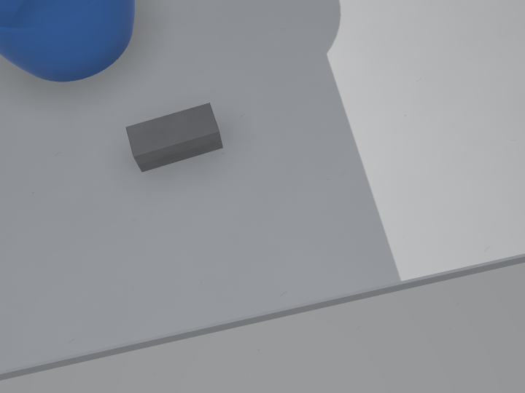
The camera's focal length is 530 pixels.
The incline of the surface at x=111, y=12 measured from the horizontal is 86 degrees.
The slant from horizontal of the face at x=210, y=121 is 0 degrees.
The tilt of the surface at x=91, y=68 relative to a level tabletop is 73 degrees.
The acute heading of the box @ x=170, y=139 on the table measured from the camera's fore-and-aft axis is 77 degrees.
